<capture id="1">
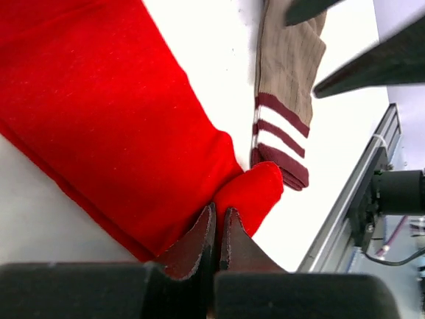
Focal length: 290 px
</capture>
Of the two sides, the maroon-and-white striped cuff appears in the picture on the right.
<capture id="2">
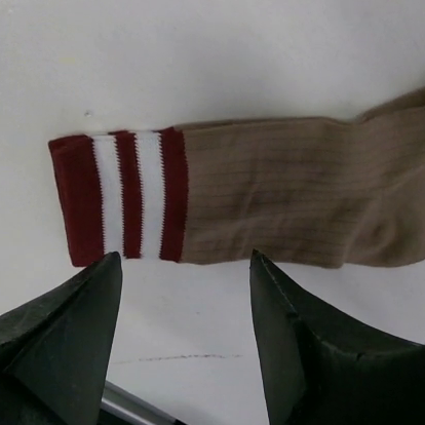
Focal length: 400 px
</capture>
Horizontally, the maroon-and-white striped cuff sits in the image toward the left.
